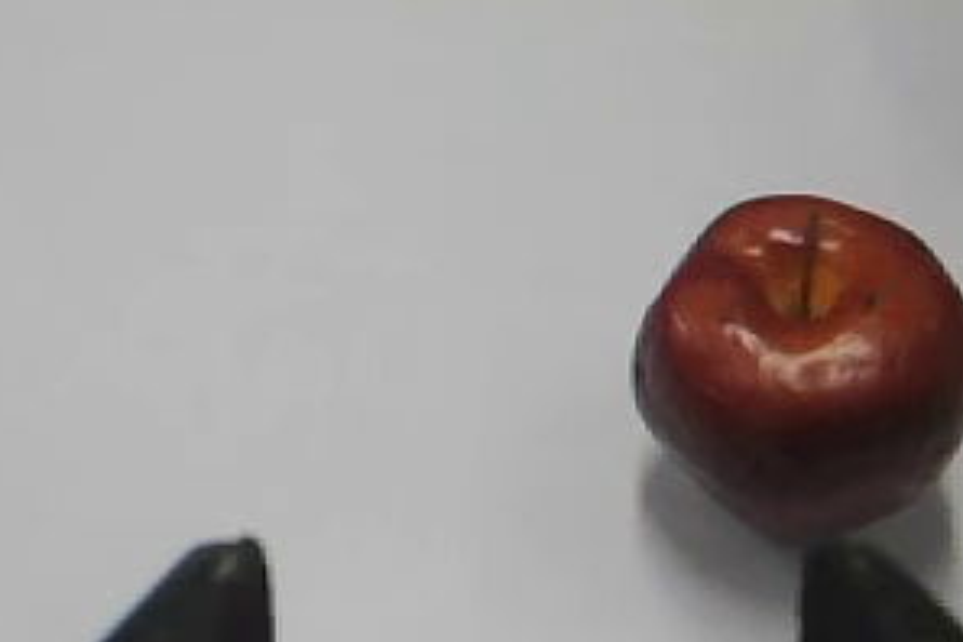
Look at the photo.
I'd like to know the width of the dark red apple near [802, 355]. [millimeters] Around 70 mm across.
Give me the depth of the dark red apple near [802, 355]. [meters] About 0.322 m.
